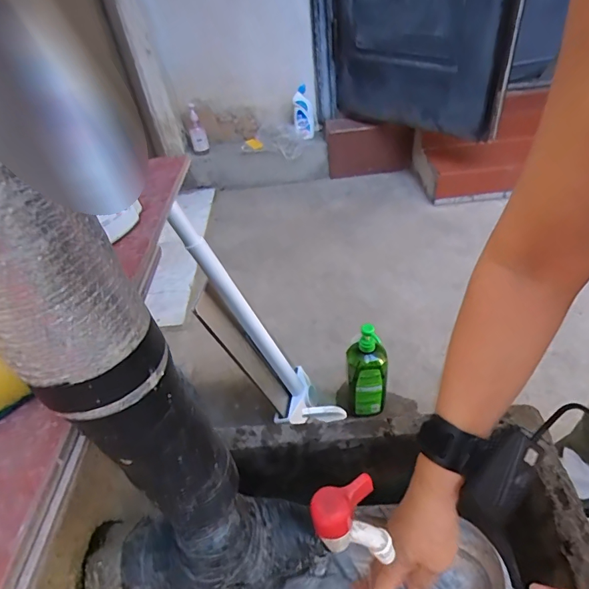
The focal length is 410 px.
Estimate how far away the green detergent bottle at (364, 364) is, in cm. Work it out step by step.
Edge pixels: (367, 323), (367, 416)
Physical span ≈ 22.2 cm
Span in the image = 416 - 323 = 93 px
Depth = focal length * physical span / span in the image = 410 * 22.2 / 93 = 97.9 cm
